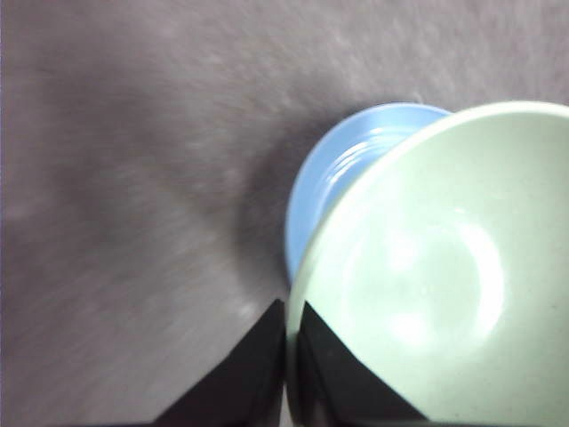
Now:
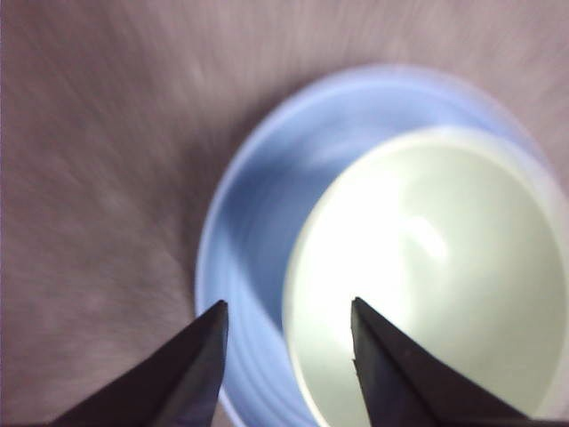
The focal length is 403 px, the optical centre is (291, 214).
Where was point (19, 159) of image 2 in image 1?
[171, 141]
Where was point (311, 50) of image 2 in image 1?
[360, 85]
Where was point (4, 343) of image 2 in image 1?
[152, 260]
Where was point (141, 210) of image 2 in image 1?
[245, 181]
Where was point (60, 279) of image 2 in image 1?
[191, 221]
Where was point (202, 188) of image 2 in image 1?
[285, 170]
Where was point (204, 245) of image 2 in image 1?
[293, 200]
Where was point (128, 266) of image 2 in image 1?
[235, 217]
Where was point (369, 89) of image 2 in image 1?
[402, 110]
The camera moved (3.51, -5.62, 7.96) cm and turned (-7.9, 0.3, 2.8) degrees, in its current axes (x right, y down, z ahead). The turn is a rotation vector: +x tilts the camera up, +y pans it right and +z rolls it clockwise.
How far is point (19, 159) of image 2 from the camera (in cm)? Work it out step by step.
Same point in image 1: (171, 141)
Lens distortion: small
Corrected for the turn = (171, 141) rotated by (7.9, -0.3, -2.8) degrees = (160, 88)
Parallax in x = 160 - 19 = 141 px
Pixels from centre = 160 - 291 = -131 px
Depth = (focal length * move right - pixels from centre * move ahead) / parallax = (403 * 3.51 - (-131) * 7.96) / 141 = (1414.53 - (-1042.76)) / 141 = 2457.29 / 141 = 17.4 cm
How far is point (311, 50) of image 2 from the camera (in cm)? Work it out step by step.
Same point in image 1: (360, 85)
Lens distortion: small
Corrected for the turn = (360, 85) rotated by (7.9, -0.3, -2.8) degrees = (354, 17)
Parallax in x = 354 - 311 = 43 px
Pixels from centre = 354 - 291 = 63 px
Depth = (focal length * move right - pixels from centre * move ahead) / parallax = (403 * 3.51 - 63 * 7.96) / 43 = (1414.53 - 501.48) / 43 = 913.05 / 43 = 21.2 cm
